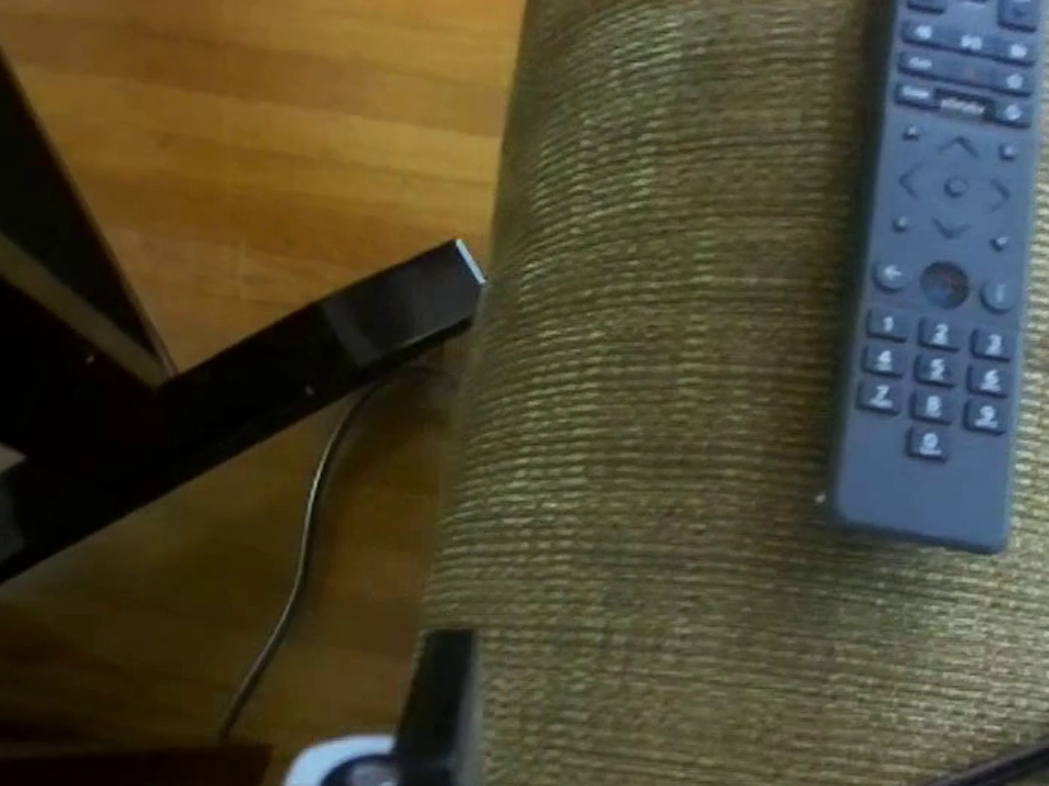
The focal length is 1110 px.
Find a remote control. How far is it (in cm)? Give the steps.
Position in the image: (928, 388)
Endpoints: (858, 261), (1026, 276)
Size in the image = √((1026 - 858)² + (276 - 261)²) = 169 px
Real size ≈ 4.3 cm
Depth = focal length × real size / size in the image = 1110 × 4.3 / 169 = 28.2 cm
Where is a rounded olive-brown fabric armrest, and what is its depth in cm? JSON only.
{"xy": [754, 665], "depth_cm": 29.6}
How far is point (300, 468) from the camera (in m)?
1.060
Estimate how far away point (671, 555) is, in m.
0.304
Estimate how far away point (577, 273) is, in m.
0.335
